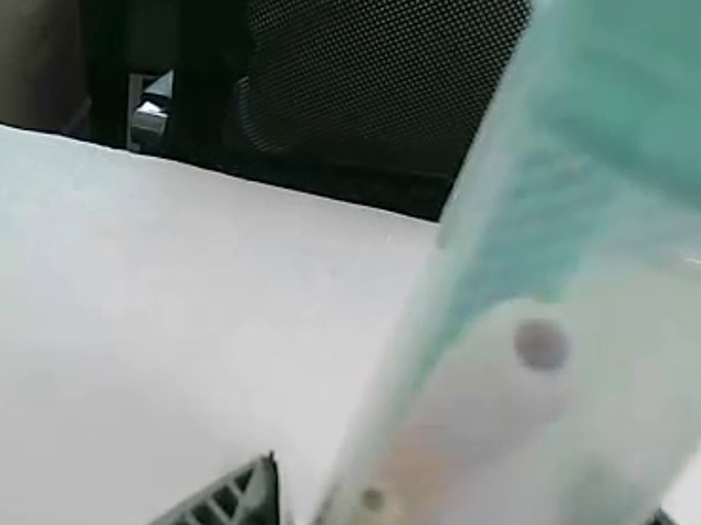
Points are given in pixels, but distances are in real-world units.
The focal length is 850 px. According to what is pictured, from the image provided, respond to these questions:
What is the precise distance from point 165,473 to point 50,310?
0.315ft

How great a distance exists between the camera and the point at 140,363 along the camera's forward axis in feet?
1.083

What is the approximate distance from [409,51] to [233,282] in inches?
11.31

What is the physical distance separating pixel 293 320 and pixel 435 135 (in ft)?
1.025

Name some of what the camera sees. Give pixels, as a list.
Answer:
- pouch (632, 227)

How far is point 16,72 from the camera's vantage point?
1143 millimetres

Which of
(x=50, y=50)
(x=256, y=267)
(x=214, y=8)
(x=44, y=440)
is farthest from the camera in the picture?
(x=50, y=50)

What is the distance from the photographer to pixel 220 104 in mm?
674

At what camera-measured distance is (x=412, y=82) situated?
622 mm

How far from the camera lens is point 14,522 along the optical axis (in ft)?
0.846

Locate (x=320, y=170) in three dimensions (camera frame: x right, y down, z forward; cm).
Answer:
(-2.4, -7.3, 68.8)

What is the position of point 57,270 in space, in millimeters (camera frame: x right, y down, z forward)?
(-126, 4, 366)

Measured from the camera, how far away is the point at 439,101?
630 millimetres

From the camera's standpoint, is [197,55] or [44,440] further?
[197,55]

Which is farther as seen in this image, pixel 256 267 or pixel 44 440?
pixel 256 267

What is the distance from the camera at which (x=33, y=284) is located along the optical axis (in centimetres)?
35.5

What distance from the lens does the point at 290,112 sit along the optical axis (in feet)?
2.174

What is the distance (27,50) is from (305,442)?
1.015 m
